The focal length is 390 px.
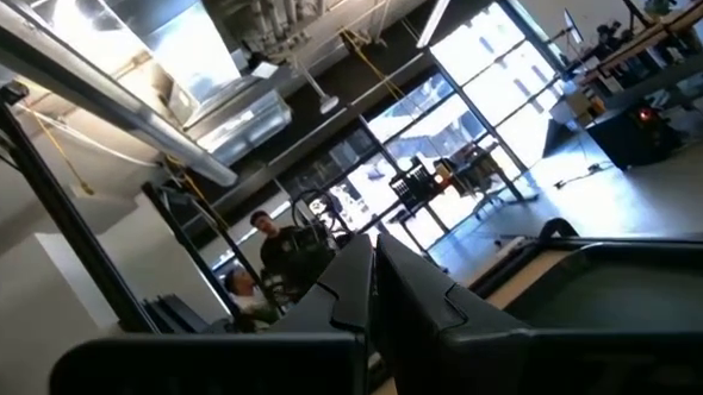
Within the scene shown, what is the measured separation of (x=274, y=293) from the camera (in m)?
0.693

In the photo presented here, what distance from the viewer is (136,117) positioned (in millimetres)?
2089

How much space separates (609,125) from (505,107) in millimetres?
1762

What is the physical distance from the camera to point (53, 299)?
10.741 feet

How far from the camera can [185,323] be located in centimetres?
333.5

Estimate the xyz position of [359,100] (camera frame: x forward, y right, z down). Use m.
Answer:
(4.617, 0.091, -1.162)

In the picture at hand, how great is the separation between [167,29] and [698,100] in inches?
151.01

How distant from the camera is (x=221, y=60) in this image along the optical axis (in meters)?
2.764

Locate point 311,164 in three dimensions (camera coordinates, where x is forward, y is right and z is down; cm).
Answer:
(465.7, -48.2, -39.6)

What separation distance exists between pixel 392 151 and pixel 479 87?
51.03 inches

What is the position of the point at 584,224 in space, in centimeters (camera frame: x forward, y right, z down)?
(269.4, 160.9, 18.5)

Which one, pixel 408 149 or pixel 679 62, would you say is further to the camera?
pixel 408 149

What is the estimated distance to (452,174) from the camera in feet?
13.657

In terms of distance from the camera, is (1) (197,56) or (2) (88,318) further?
(2) (88,318)

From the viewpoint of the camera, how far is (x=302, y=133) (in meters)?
4.580

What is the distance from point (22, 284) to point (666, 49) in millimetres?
5542

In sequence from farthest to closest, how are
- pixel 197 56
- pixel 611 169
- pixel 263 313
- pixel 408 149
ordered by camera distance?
pixel 408 149, pixel 611 169, pixel 197 56, pixel 263 313

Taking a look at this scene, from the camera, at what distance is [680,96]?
2933 mm

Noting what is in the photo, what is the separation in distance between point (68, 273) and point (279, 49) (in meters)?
2.699

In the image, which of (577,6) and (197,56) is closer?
(197,56)

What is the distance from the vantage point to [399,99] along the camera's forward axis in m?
4.647

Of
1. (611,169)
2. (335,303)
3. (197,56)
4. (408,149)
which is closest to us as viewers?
(335,303)

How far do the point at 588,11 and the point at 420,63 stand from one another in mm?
1782
